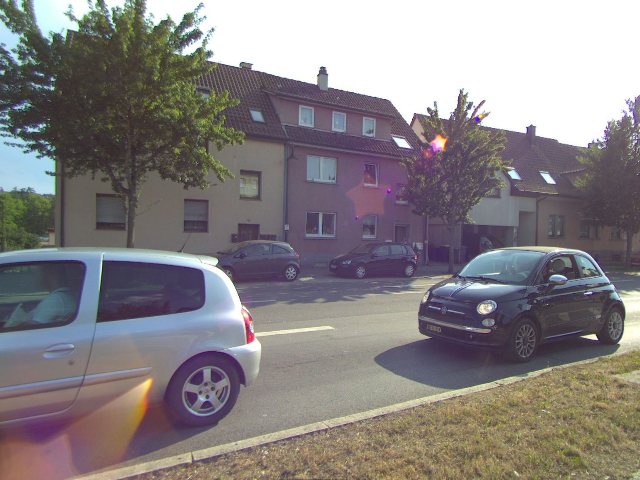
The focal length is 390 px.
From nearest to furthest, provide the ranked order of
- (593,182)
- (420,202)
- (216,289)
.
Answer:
(216,289)
(420,202)
(593,182)

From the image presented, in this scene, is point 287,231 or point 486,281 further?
point 287,231

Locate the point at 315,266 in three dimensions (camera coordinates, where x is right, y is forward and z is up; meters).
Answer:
(-0.23, 19.41, -1.24)

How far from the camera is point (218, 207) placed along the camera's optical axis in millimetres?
17774

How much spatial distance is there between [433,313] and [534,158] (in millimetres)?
30076

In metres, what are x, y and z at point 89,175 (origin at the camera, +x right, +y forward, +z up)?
(-7.77, 13.29, 2.09)

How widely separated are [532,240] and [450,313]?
83.7ft

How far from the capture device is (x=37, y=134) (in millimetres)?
11270

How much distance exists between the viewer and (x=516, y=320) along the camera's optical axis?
5098mm

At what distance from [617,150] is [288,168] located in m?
20.7

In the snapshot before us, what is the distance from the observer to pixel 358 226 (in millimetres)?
21330

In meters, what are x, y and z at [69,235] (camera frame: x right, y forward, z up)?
(-9.69, 15.22, 0.15)

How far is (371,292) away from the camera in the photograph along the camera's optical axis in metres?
11.8

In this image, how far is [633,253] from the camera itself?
1109 inches

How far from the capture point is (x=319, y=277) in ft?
50.6

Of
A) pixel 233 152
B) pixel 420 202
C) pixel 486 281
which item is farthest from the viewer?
pixel 420 202

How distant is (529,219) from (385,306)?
22.6m

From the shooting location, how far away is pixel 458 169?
18.6m

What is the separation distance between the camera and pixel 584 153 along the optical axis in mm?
26202

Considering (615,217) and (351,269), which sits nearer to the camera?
(351,269)

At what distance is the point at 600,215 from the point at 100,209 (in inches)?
1133

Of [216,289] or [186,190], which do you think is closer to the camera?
[216,289]

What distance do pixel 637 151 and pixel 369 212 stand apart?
56.6 ft
